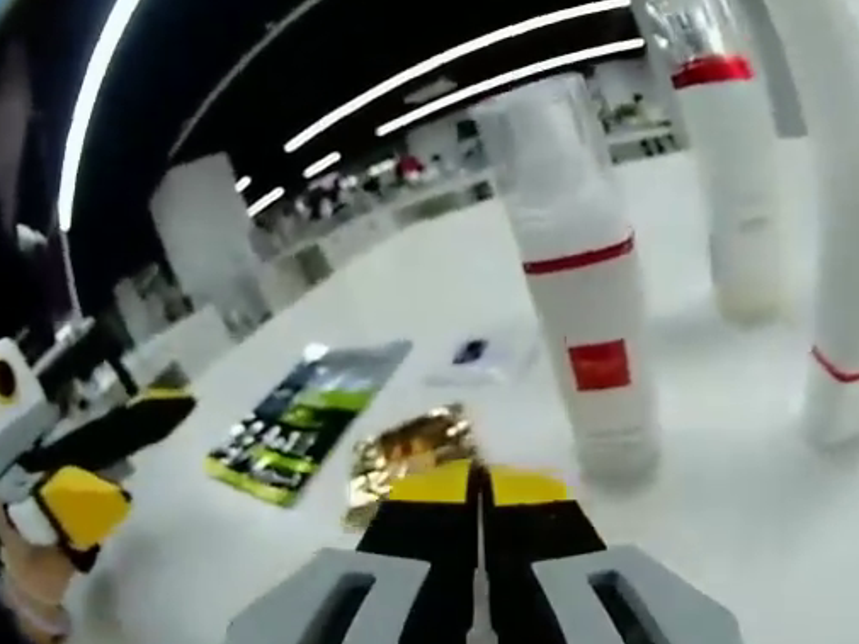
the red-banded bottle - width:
0.028 m
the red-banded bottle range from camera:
0.083 m
